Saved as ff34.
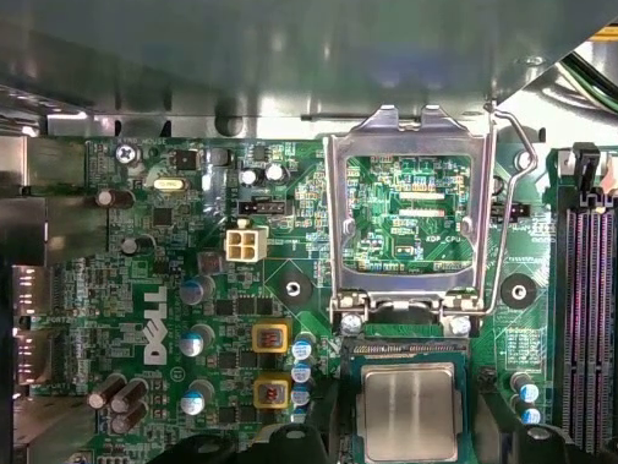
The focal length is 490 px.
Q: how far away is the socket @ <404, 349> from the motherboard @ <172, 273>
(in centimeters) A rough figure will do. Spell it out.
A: Eight centimetres
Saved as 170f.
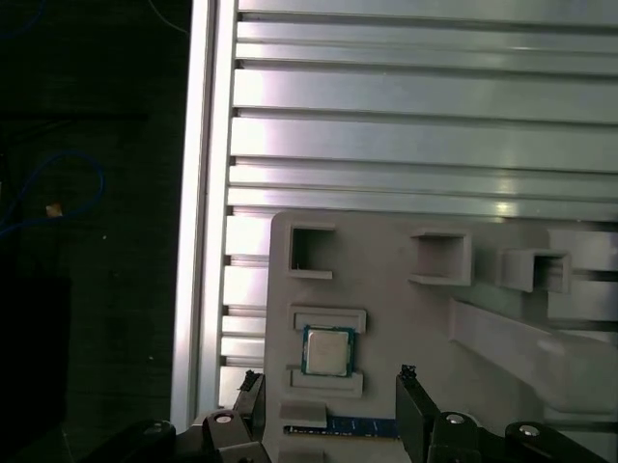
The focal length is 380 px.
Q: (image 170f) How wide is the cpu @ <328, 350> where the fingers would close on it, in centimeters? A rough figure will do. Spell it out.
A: Four centimetres
